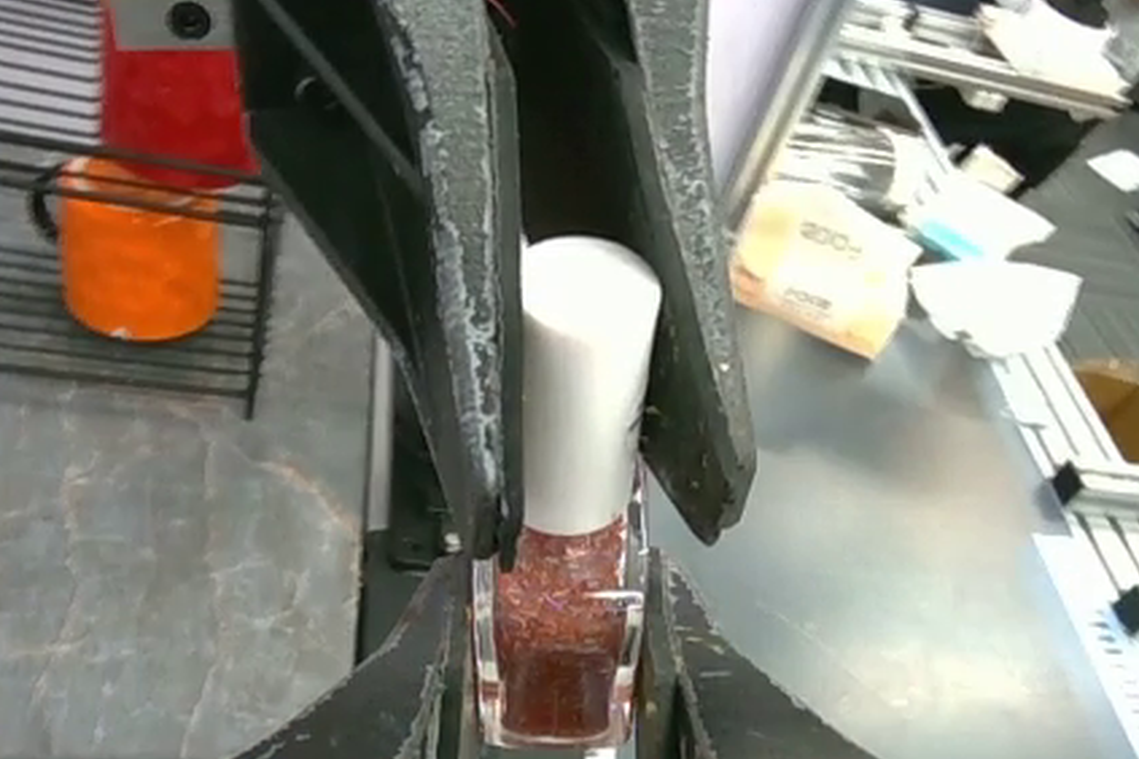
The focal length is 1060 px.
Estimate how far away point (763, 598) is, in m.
0.642
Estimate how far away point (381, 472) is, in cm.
62.3
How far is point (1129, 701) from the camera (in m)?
0.670
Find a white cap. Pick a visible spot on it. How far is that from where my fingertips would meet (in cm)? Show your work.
Where the fingertips would meet: pixel (566, 574), depth ≈ 14.9 cm
White cap: pixel (591, 292), depth ≈ 10.6 cm
Forward = object depth − fingertip depth = 10.6 − 14.9 = -4.3 cm
Right of the fingertips ≈ 0.3 cm
Down from the fingertips ≈ -3.4 cm
Distance = √(forward² + right² + down²) = √((-4.3)² + 0.3² + (-3.4)²) = 5.5 cm
